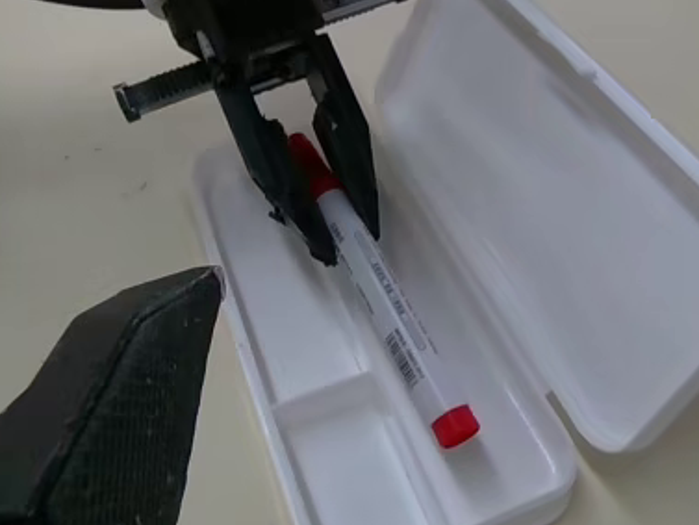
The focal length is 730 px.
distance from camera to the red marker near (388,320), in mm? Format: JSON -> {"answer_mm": 260}
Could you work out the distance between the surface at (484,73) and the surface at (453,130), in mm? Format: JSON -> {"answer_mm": 30}
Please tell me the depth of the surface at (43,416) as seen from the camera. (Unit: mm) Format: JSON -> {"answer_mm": 67}
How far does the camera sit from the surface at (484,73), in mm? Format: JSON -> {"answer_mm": 268}
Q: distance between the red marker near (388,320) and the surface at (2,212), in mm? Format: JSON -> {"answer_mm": 179}
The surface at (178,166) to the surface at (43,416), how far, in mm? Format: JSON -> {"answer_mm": 279}
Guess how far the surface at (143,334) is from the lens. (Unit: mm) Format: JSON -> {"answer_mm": 78}
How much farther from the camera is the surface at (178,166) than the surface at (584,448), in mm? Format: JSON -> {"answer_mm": 93}
